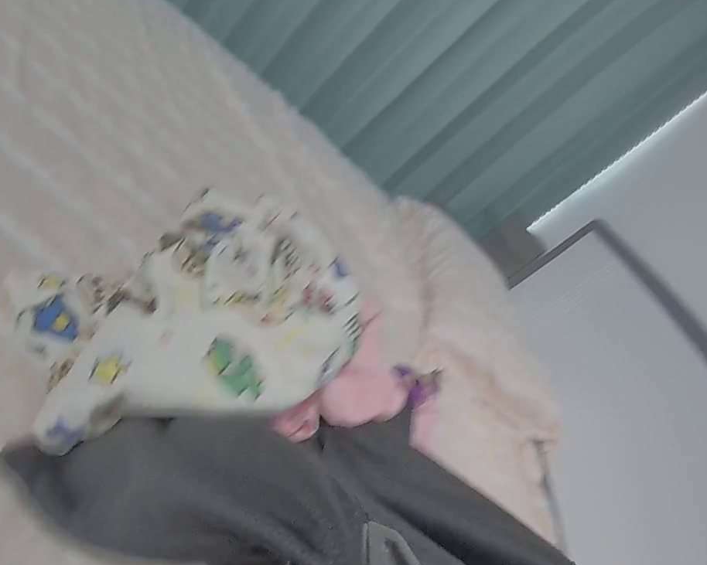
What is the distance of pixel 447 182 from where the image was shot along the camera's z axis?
61.06 inches

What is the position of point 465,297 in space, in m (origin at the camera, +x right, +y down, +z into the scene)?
(0.224, 0.027, 0.792)

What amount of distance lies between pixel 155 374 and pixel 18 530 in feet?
0.432

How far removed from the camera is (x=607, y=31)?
1.168 m

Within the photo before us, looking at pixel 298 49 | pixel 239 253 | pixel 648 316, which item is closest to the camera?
pixel 239 253

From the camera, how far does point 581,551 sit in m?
0.558

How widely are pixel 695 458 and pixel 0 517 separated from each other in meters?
0.893

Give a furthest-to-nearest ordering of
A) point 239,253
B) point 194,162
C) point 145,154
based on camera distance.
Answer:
point 194,162 > point 145,154 > point 239,253

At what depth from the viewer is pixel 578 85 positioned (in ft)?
4.232

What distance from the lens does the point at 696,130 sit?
3.592ft

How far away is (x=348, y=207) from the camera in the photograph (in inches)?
34.88

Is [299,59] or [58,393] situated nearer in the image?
[58,393]

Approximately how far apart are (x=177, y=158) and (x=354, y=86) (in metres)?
1.040

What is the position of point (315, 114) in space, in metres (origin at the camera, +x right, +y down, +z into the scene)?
(-0.138, -0.628, 1.452)

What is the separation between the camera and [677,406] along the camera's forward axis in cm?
61.2

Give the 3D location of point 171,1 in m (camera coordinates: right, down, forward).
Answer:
(-0.666, -1.062, 1.262)

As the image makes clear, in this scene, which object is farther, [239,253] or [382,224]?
[382,224]

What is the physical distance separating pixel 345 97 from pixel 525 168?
74.0 centimetres

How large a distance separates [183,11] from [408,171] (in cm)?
104.8

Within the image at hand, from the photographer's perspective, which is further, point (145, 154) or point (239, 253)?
point (145, 154)

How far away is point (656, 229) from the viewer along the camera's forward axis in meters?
0.983

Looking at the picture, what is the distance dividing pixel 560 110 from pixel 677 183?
0.512 meters

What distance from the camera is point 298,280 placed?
1.186ft
